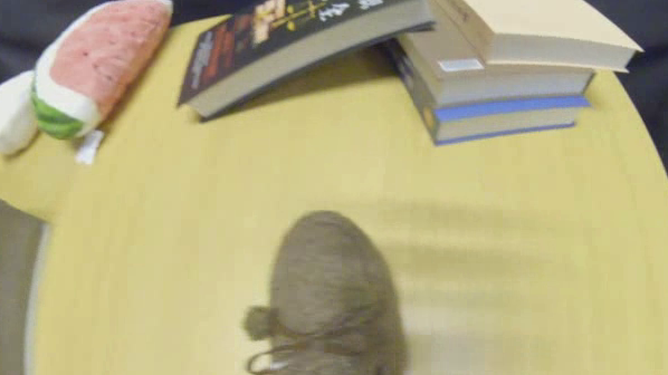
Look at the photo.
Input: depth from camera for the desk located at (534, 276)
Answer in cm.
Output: I'd say 24.1 cm.
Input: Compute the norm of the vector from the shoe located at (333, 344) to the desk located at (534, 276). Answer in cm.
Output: About 17.5 cm apart.
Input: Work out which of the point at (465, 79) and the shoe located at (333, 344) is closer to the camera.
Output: Looks like the shoe located at (333, 344).
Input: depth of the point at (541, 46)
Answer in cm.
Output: Around 22.7 cm.
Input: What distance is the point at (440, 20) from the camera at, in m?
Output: The depth is 0.285 m.
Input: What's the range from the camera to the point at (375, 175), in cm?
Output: Roughly 31.0 cm.
